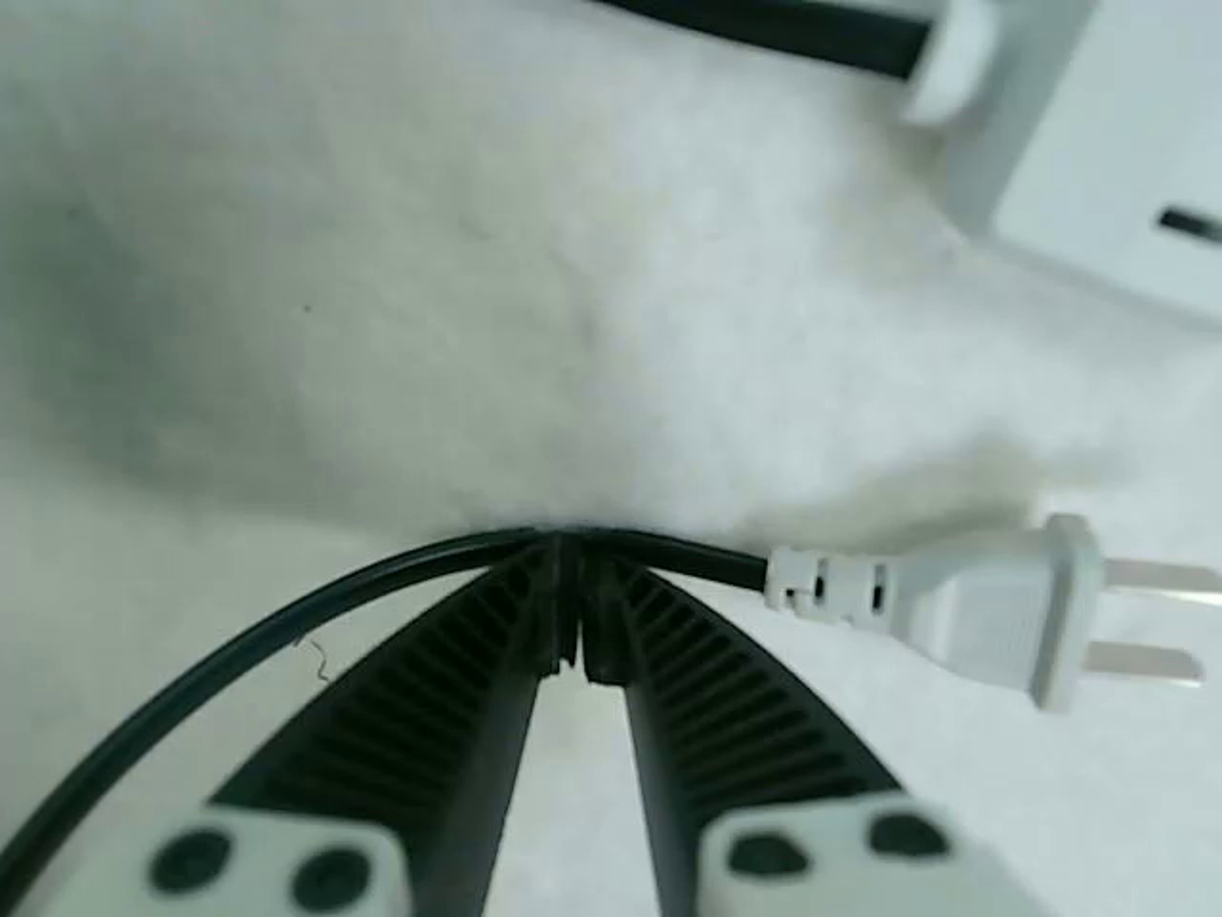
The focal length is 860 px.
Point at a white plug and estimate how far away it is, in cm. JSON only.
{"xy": [995, 602], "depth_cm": 13.0}
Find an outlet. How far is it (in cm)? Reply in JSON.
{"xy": [1083, 161], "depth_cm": 9.9}
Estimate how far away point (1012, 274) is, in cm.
12.4
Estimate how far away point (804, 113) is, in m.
0.114
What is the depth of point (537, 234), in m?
0.122
